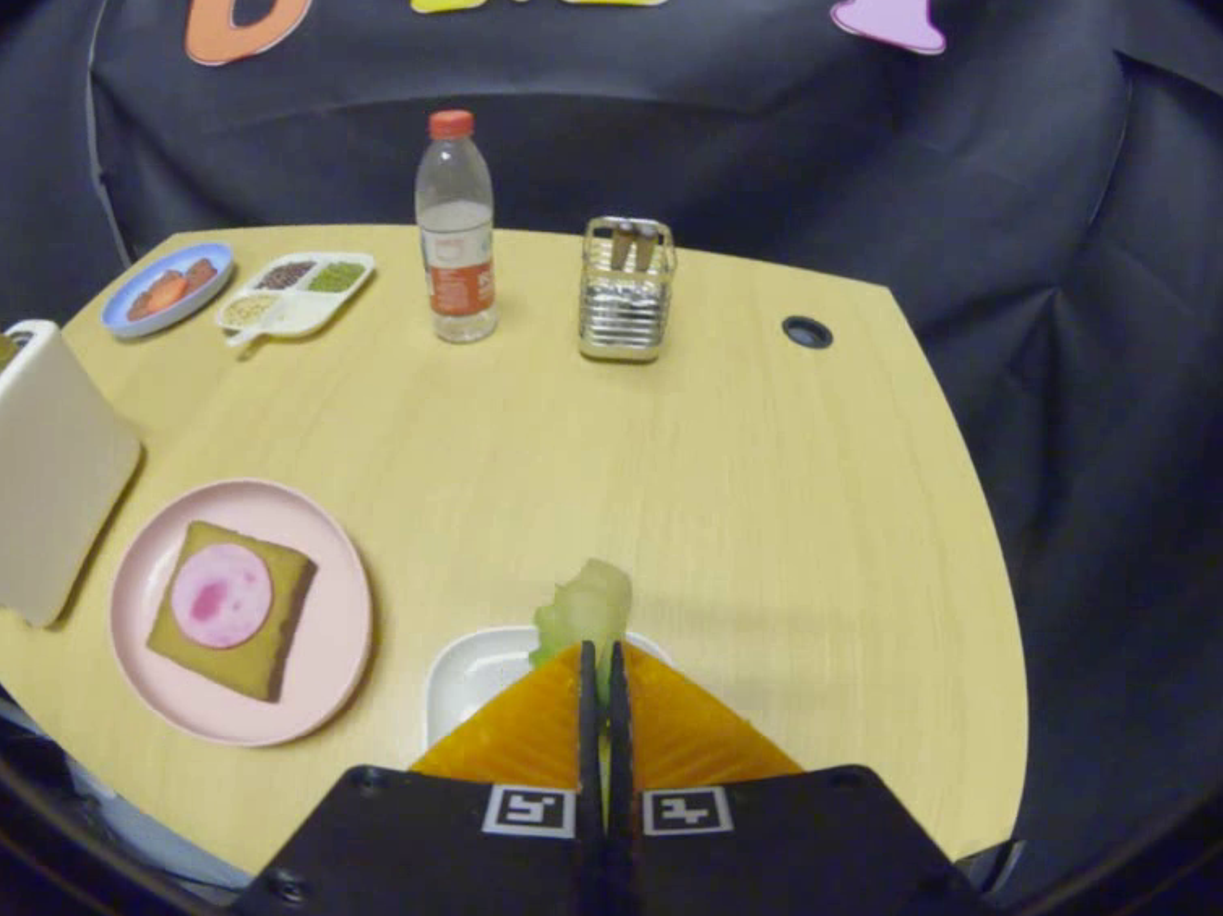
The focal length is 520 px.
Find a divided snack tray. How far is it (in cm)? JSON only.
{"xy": [296, 291], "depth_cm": 47.3}
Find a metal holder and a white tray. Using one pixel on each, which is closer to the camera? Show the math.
Metal holder: pixel (626, 291), depth ≈ 40.9 cm
White tray: pixel (471, 675), depth ≈ 24.6 cm
Comparison: 24.6 < 40.9
Closer to the camera: white tray
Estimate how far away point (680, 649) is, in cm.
27.0
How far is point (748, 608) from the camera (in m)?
0.29
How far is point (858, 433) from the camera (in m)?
0.41
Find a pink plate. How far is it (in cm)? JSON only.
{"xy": [333, 637], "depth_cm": 24.2}
